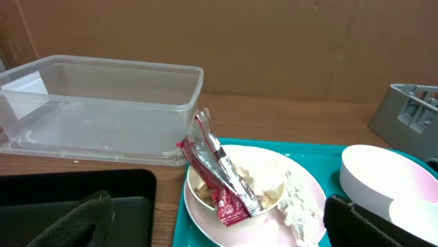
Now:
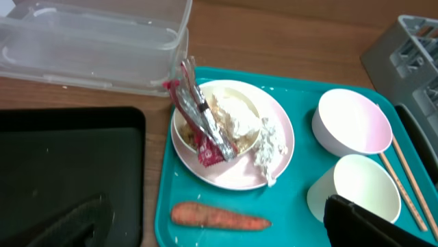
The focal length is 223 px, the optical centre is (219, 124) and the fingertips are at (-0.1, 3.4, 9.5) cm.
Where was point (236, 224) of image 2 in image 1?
out of view
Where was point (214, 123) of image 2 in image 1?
[233, 171]
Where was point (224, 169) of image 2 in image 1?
[250, 238]
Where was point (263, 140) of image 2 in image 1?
[290, 197]
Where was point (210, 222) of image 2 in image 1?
out of view
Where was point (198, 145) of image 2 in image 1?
[216, 201]
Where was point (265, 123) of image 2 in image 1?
[288, 177]
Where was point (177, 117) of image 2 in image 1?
[191, 178]
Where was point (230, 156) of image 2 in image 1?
[255, 209]
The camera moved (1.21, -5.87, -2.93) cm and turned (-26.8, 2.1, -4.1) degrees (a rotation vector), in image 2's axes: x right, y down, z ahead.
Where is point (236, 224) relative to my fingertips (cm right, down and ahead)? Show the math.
Match in image 1: out of view, so can't triangulate
Depth ≈ 26.2 cm
Right of the camera = (x - centre x) × depth / focal length = (236 - 219) × 26.2 / 223 = 2.0 cm
Down from the camera = (y - centre y) × depth / focal length = (224 - 124) × 26.2 / 223 = 11.7 cm
Offset = (right, down, depth) - fingertips = (2.0, 11.7, 26.2) - (-0.1, 3.4, 9.5) = (2.1, 8.3, 16.7) cm
If I closed now, would that point be between the fingertips? no
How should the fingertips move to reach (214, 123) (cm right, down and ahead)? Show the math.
Match in image 1: (233, 171)
Lens distortion: small
With the camera's turn undone = (233, 171) rotated by (26.8, -2.1, 4.1) degrees = (225, 65)
Disparity in y = 65 - 123 = -58 px
Pixels from centre = 65 - 124 = -59 px
Depth = (focal length × move down - pixels from centre × move ahead) / disparity = (223 × (-5.87) - (-59) × (-2.93)) / (-58) = (-1309.01 - 172.87) / (-58) = -1481.88 / (-58) = 25.5 cm
Right of the camera = (x - centre x) × depth / focal length = (214 - 219) × 25.5 / 223 = -0.6 cm
Down from the camera = (y - centre y) × depth / focal length = (123 - 124) × 25.5 / 223 = -0.1 cm
Offset = (right, down, depth) - fingertips = (-0.6, -0.1, 25.5) - (-0.1, 3.4, 9.5) = (-0.5, -3.5, 16.0) cm
If I closed now, would that point be between the fingertips? no
